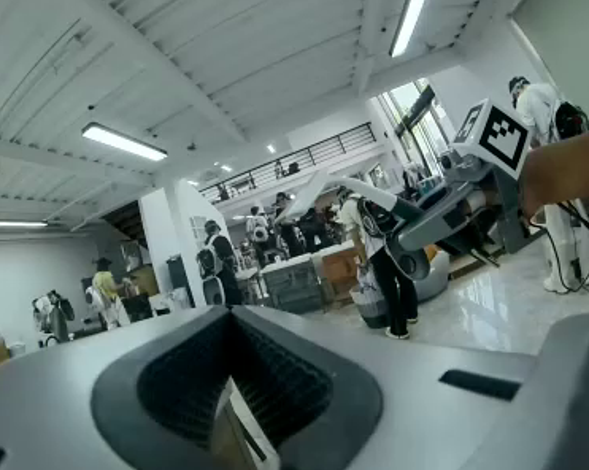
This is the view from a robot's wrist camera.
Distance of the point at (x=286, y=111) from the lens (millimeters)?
Roughly 3594 millimeters from the viewpoint.

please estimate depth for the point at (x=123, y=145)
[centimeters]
Close to 200.5 centimeters.

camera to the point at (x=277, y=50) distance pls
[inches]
Roughly 80.4 inches from the viewpoint.

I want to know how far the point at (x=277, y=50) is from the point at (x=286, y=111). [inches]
They're about 61.2 inches apart.

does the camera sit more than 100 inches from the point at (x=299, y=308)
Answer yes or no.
Yes.

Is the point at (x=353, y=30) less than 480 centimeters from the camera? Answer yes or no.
Yes.

